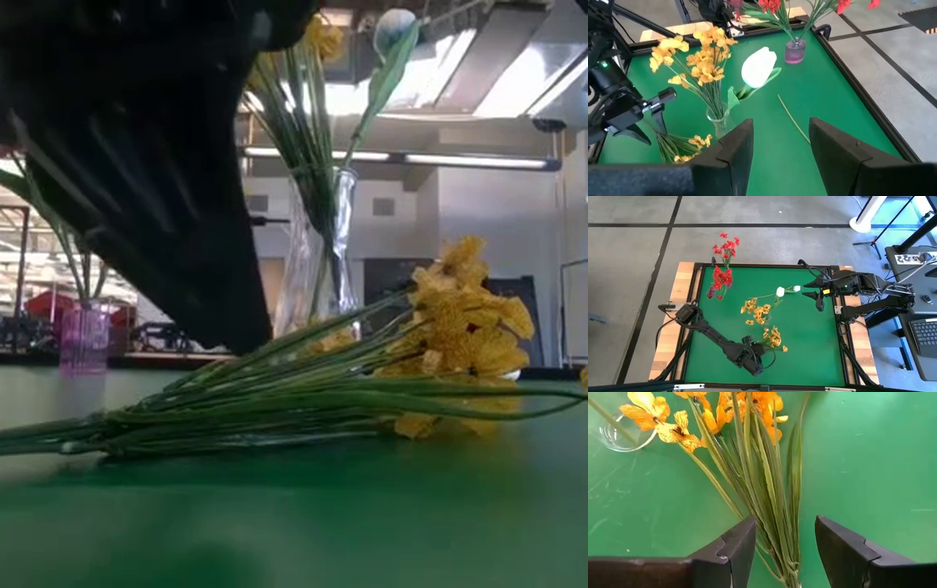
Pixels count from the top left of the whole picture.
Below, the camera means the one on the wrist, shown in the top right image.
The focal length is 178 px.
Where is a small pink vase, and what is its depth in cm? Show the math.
Location: (795, 52)
Opposite edges: (795, 39), (795, 64)
Apparent size = 64 - 39 = 25 px
Real size: about 8.3 cm
Depth = focal length * real size / apparent size = 178 * 8.3 / 25 = 59.1 cm
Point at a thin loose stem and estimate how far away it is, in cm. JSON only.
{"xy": [797, 126], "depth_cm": 47.6}
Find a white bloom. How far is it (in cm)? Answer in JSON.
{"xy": [758, 67], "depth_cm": 19.2}
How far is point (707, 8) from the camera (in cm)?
58.6
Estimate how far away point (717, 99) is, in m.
0.318
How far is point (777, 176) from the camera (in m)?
0.400
